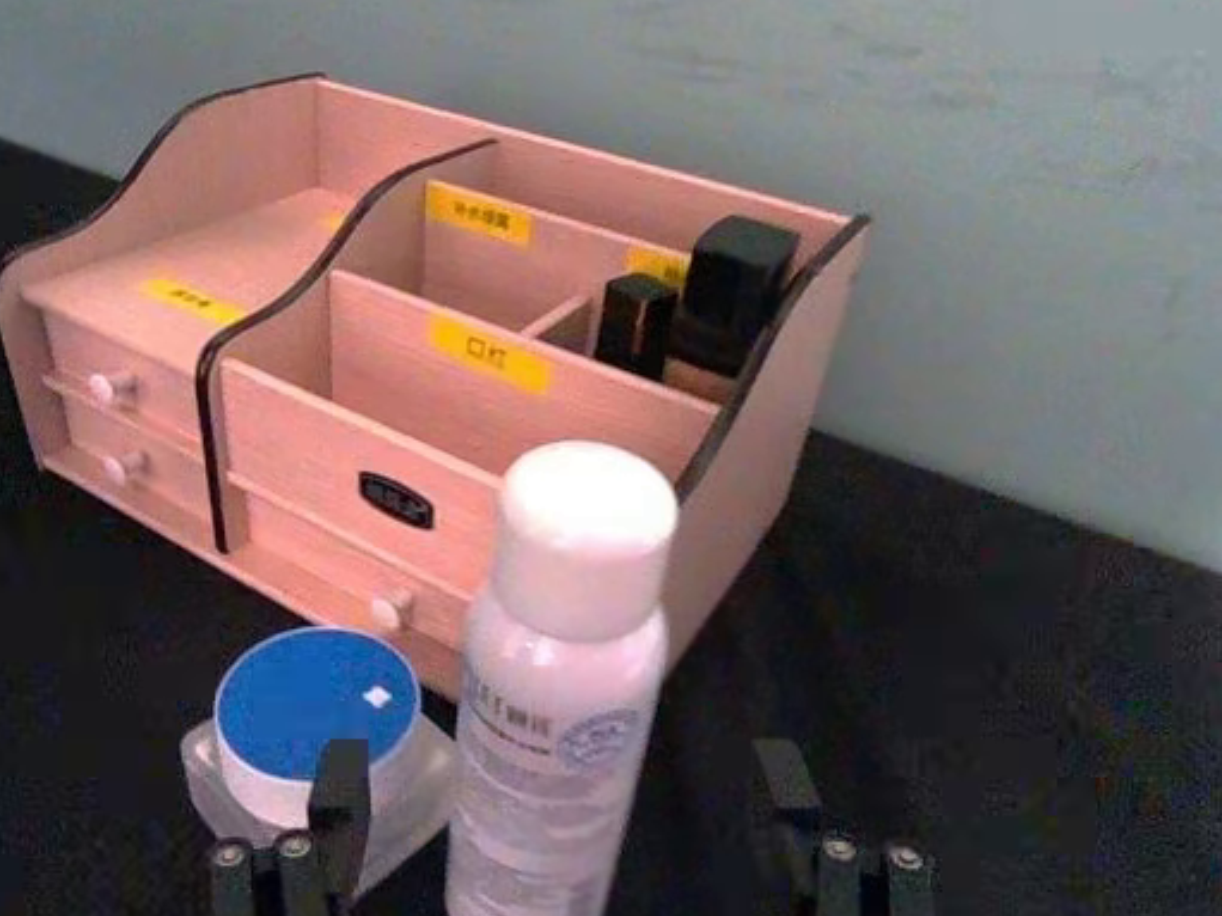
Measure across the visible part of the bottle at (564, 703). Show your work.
Physical size ≈ 4.2 cm
Edges: (460, 696), (653, 710)
Size in pixels = √((653 - 460)² + (710 - 696)²) = 194 px
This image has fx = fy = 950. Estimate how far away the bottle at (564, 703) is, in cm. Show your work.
Depth = focal length · physical size / size in pixels = 950 · 4.2 / 194 = 20.6 cm
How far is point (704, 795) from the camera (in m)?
0.30
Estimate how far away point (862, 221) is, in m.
0.35
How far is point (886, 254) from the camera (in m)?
0.45
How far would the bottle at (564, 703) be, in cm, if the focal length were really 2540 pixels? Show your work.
Depth = focal length · physical size / size in pixels = 2540 · 4.2 / 194 = 55.0 cm
